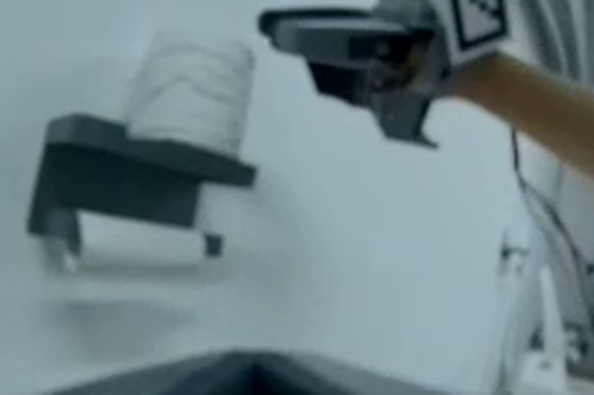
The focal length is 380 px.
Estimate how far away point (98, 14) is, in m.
0.337
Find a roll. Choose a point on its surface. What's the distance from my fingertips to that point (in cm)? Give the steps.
Where the fingertips would meet: pixel (277, 337), depth ≈ 11.0 cm
Roll: pixel (195, 95), depth ≈ 29.9 cm
Forward = object depth - fingertip depth = 29.9 - 11.0 = 18.9 cm
Right of the fingertips ≈ -5.2 cm
Down from the fingertips ≈ -10.6 cm
Total distance = √(forward² + right² + down²) = √(18.9² + (-5.2)² + (-10.6)²) = 22.3 cm
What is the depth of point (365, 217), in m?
0.657
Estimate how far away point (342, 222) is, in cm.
60.7
